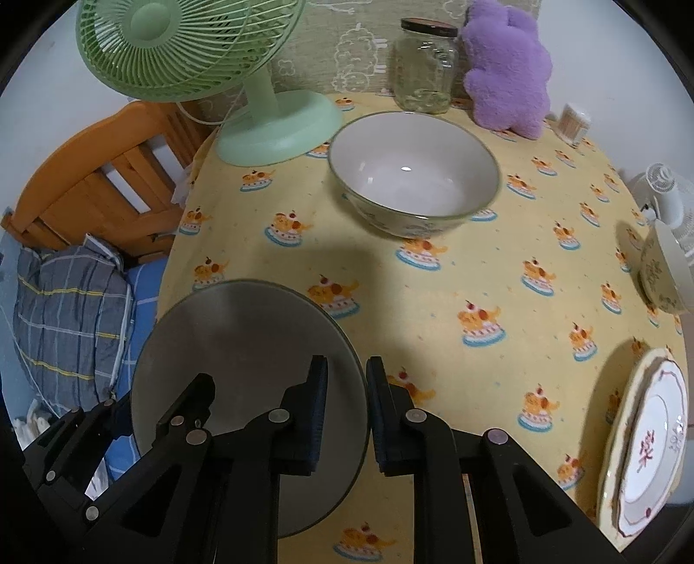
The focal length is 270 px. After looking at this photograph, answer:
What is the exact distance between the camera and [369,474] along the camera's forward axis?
0.15 metres

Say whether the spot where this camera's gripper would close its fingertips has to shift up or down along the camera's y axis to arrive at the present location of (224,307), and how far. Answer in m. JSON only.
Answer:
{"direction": "up", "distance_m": 0.031}

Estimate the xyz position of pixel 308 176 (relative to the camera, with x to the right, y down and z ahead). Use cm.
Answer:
(-3.7, -12.4, 25.2)

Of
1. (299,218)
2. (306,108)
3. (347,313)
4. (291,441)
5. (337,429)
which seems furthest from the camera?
(306,108)

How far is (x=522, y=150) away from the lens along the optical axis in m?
0.26

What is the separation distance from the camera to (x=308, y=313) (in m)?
0.12

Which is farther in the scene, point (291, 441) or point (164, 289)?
point (164, 289)

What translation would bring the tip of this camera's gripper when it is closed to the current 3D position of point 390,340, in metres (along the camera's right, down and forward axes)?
(0.031, -0.006, 0.056)

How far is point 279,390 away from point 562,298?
0.24 meters

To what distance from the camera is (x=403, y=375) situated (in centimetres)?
17.5

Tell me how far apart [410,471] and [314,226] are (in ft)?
0.66

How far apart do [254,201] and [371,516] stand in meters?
0.29

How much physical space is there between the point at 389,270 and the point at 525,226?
15.3 cm

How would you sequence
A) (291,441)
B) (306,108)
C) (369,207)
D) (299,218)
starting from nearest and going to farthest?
(291,441) < (369,207) < (299,218) < (306,108)

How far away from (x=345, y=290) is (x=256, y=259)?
0.08m

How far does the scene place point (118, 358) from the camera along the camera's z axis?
48.7 cm

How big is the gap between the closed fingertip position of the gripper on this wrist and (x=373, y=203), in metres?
0.09

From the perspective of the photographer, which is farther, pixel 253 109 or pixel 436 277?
pixel 253 109

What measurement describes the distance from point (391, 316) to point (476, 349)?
7.0 centimetres

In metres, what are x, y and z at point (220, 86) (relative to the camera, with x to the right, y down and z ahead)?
(-0.113, -0.192, 0.166)

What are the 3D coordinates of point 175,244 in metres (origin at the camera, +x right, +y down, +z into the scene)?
(-0.174, -0.054, 0.232)

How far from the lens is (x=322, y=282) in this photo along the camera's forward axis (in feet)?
0.68

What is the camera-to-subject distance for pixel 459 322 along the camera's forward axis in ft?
0.61

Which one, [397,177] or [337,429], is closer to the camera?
[337,429]

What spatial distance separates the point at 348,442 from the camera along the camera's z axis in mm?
98

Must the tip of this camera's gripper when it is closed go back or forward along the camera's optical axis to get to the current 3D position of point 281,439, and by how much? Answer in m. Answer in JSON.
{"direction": "back", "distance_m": 0.061}

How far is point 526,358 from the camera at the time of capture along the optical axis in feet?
0.56
